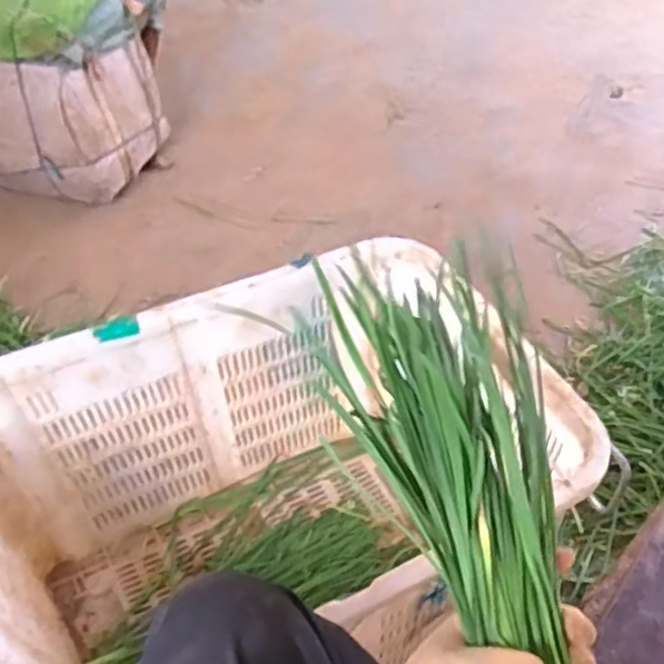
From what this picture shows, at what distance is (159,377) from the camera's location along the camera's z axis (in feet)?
3.091

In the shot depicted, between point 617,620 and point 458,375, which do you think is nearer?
point 458,375

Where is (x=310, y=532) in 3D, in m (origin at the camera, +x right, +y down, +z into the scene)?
(-0.030, 0.297, 1.033)

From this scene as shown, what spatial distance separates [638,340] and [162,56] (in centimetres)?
150.4

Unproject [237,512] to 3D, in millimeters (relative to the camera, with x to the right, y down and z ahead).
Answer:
(-141, 275, 1076)

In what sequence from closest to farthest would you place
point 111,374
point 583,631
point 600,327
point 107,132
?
1. point 583,631
2. point 111,374
3. point 600,327
4. point 107,132

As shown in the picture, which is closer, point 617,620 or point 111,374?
point 617,620

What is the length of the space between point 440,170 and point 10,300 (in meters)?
0.956

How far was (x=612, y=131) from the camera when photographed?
1859 mm

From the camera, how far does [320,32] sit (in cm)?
223.2

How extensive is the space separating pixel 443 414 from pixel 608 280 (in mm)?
1117

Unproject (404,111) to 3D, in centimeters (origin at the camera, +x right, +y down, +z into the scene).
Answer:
(19.7, -55.1, 193.7)

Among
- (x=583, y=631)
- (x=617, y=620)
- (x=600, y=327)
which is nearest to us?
(x=583, y=631)

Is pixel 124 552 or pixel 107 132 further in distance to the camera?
pixel 107 132

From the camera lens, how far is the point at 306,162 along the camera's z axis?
177.1cm

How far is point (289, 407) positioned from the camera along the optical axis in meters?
1.089

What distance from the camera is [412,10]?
2334mm

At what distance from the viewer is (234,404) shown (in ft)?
3.387

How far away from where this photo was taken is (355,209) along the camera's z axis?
1657 millimetres

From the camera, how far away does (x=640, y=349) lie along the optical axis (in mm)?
1266

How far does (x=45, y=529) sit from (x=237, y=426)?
0.290 metres

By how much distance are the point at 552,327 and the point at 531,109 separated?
776mm

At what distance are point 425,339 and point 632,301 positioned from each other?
1.055m
